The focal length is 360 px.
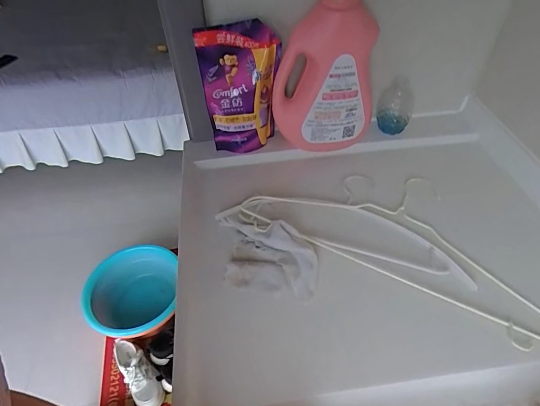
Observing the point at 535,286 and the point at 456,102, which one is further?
the point at 456,102

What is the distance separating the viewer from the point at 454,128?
2.505 feet

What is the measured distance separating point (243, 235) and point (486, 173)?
0.434 m

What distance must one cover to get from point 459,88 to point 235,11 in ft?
1.513

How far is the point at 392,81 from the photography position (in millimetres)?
677

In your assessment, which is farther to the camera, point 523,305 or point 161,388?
point 161,388

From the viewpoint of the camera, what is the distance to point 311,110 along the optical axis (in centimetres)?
60.6

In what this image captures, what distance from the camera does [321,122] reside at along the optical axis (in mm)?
622

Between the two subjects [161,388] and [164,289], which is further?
[164,289]

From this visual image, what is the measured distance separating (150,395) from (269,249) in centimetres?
95.5

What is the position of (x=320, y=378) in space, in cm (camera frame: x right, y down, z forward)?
(7.2, 24.8, 51.0)

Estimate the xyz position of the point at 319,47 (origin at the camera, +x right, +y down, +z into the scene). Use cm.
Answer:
(7.8, -24.6, 57.1)

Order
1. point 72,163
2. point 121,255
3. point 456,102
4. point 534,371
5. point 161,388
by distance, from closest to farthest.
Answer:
point 534,371
point 456,102
point 161,388
point 121,255
point 72,163

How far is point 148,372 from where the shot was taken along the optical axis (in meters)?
1.213

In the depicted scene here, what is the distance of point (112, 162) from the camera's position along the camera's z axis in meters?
1.805

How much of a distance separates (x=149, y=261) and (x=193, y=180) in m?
0.934

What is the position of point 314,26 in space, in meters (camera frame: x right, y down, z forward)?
(0.066, -0.264, 0.541)

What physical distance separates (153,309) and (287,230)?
1214 mm

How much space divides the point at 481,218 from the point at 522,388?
271 mm

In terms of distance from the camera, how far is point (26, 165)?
1.710 m

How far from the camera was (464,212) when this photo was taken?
1.993 feet

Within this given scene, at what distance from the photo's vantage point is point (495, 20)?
2.021ft

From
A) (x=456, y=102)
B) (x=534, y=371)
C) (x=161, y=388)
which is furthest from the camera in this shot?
(x=161, y=388)
